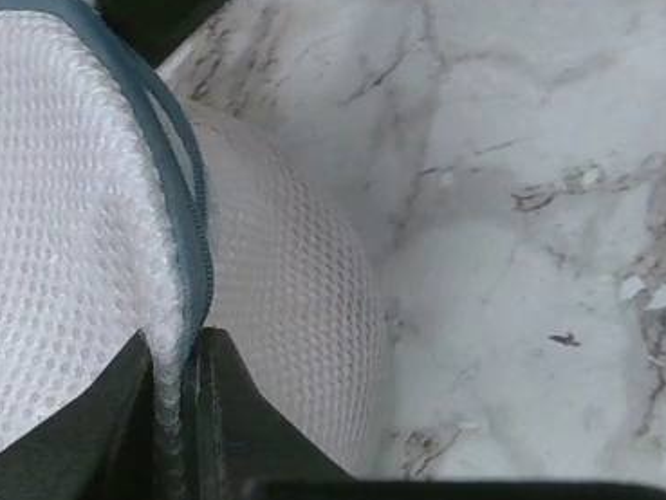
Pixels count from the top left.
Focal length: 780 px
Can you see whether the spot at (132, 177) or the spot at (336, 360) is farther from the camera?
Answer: The spot at (336, 360).
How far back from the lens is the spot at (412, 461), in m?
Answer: About 0.265 m.
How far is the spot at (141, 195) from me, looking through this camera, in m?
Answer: About 0.135 m.
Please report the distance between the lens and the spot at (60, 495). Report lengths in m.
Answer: About 0.070 m.
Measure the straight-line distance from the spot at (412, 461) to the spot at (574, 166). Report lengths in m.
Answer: About 0.111 m.
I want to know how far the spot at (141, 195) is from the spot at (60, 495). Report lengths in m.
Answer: About 0.073 m.
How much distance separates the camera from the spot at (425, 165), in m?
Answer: About 0.281 m.
